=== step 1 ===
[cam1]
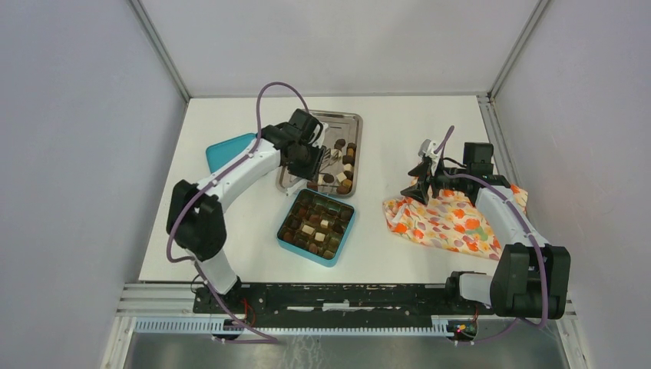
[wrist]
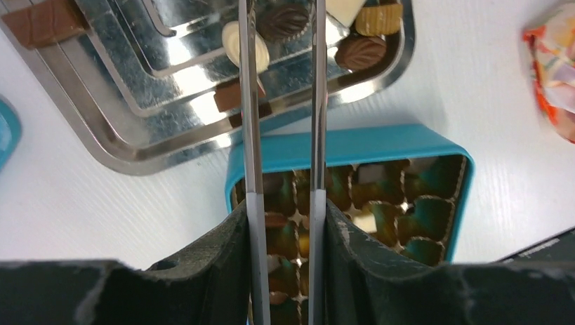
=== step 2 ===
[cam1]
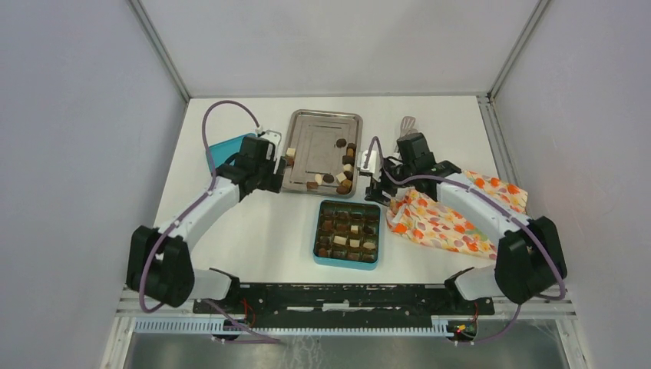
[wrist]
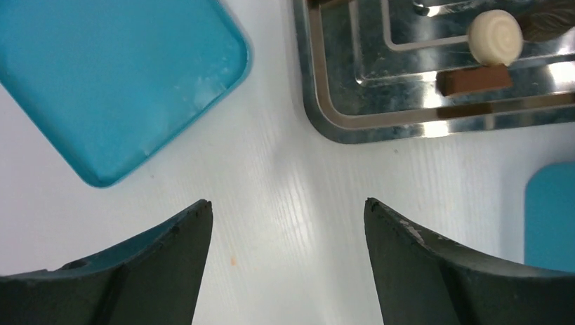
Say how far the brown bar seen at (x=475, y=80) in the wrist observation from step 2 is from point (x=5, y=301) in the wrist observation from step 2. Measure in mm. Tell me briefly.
Just about 239 mm.
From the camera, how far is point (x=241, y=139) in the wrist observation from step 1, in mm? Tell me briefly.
241 mm, roughly.
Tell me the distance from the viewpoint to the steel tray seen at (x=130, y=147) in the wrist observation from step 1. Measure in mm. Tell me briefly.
Depth: 240 mm.
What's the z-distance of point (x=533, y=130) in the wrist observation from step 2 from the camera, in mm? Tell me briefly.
Roughly 216 mm from the viewpoint.
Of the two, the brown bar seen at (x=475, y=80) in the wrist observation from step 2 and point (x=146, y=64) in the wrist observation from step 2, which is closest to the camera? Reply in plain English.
The brown bar seen at (x=475, y=80) in the wrist observation from step 2, it seems.
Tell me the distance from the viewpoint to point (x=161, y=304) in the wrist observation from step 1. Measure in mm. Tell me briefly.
Close to 45 mm.
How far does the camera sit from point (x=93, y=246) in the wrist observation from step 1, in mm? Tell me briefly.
274 mm or so.
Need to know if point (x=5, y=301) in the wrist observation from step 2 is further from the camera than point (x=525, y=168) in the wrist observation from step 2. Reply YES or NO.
NO.
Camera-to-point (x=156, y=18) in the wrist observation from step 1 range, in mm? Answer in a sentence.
I'd estimate 207 mm.
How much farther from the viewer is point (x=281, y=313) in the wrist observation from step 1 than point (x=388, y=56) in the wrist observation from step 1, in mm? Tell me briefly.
Around 68 mm deeper.
